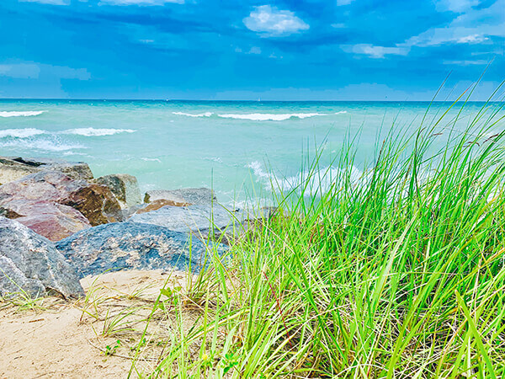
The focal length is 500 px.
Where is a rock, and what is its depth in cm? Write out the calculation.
Position in the image: (134, 249)
Endpoints: (56, 246), (225, 249)
Size in pixels = √((225 - 56)² + (249 - 246)²) = 169 px
True size ≈ 135.0 cm
Depth = focal length · true size / size in pixels = 500 · 135.0 / 169 = 399.4 cm
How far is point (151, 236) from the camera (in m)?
4.14
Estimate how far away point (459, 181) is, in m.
2.85
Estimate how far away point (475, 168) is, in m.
2.85
